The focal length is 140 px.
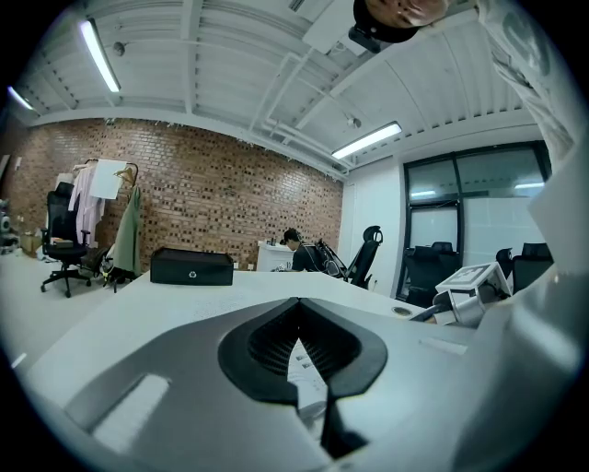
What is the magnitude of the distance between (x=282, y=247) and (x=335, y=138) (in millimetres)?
2147

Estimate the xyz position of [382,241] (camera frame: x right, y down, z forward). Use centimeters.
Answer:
(74.9, 8.5, 109.4)

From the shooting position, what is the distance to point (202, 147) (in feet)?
5.411

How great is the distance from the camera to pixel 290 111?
1729 mm

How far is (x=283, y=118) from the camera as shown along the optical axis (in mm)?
1898

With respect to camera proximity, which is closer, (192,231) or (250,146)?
(192,231)

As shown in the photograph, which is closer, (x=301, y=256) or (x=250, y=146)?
(x=301, y=256)

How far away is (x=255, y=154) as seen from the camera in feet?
6.788

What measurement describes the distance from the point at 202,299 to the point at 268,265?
1617 mm

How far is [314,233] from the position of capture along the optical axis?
8.847 feet

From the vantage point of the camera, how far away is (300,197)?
2.519 meters

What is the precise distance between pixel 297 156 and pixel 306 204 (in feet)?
2.961

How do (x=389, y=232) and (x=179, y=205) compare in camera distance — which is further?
(x=389, y=232)

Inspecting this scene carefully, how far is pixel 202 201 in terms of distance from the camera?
5.607 feet

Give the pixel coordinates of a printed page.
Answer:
[304,365]

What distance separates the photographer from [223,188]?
6.069 feet

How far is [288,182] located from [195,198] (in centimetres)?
151.9

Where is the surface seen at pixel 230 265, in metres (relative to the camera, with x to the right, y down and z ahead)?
(-0.198, 0.102, 0.388)
